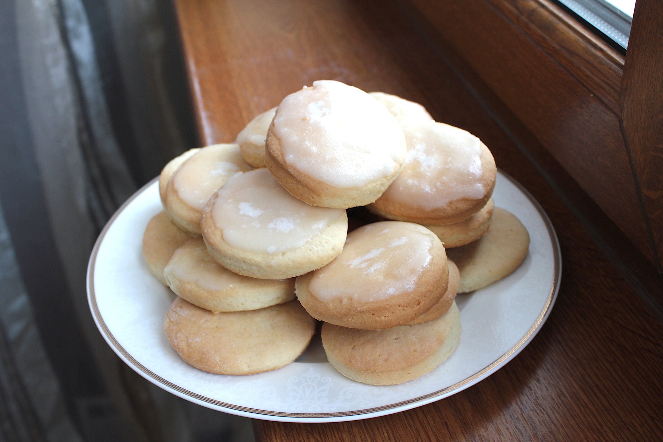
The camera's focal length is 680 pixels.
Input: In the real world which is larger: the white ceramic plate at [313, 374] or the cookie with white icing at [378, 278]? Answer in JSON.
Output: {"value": "white ceramic plate"}
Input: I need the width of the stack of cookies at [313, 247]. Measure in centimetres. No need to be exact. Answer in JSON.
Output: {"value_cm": 18}
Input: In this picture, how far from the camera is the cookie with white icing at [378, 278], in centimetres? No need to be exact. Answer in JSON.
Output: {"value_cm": 31}
